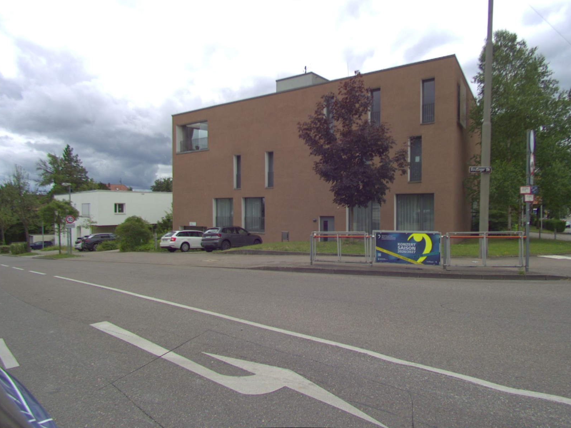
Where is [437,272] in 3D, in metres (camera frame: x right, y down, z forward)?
(4.06, 1.53, 9.38)

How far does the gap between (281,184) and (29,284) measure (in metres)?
16.3

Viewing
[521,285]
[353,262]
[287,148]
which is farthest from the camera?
[287,148]

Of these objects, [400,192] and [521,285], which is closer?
[521,285]

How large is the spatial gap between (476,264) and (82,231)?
5576 centimetres

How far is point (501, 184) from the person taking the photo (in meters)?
18.1

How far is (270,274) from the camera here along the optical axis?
11.5 metres

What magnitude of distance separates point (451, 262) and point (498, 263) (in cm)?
268

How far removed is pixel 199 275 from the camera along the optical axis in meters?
11.8

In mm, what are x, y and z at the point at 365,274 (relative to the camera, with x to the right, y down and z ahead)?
(2297, 1699, 10171)

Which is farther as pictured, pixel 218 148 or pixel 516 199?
pixel 218 148

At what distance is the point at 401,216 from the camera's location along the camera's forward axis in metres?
21.1

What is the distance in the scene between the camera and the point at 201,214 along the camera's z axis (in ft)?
98.3

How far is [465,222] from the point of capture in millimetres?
22659

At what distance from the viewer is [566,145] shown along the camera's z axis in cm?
1754

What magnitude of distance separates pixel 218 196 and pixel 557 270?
76.4 feet

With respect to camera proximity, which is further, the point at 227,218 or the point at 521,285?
the point at 227,218

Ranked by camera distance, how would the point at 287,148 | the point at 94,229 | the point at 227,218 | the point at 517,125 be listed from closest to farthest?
the point at 517,125, the point at 287,148, the point at 227,218, the point at 94,229

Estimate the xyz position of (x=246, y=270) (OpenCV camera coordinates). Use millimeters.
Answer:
(-1358, 1944, 12559)

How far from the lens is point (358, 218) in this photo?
74.4 feet

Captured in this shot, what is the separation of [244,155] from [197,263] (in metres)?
12.4

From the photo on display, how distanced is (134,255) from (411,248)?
20.8 m

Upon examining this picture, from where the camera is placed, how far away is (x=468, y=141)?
23.7 metres
